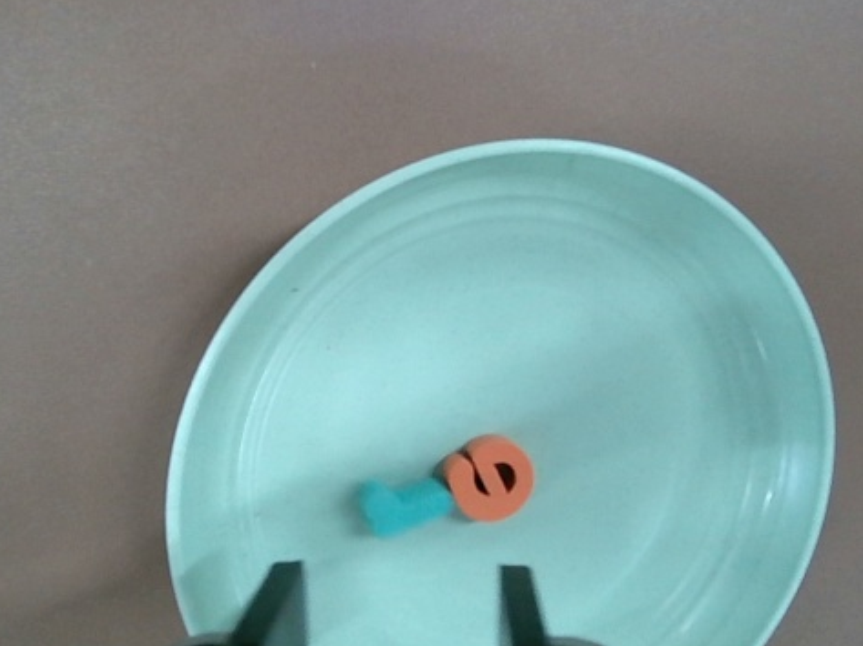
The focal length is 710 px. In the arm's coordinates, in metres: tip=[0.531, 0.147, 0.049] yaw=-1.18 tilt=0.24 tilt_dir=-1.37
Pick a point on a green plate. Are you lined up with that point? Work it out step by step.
Green plate: pixel (562, 298)
Where the gripper would land: (375, 524)
Error right in the image: about 0.059 m
Error up in the image: about 0.065 m
Image right, in the arm's axes = (cos(yaw), sin(yaw)) = (cos(-1.18), sin(-1.18)) = (0.381, -0.925)
Image up, in the arm's axes = (-sin(yaw), cos(yaw)) = (0.925, 0.381)
Move = error right * image right + error up * image up = 0.059 * (0.381, -0.925) + 0.065 * (0.925, 0.381) = (0.083, -0.030) m
Goal = tip + move = (0.531, 0.147) + (0.083, -0.030) = (0.614, 0.117) m
Length of the move = sqrt(0.083^2 + (-0.030)^2) = 0.088 m
Lined up (within 0.02 m)? 0.088 >= 0.02, so no
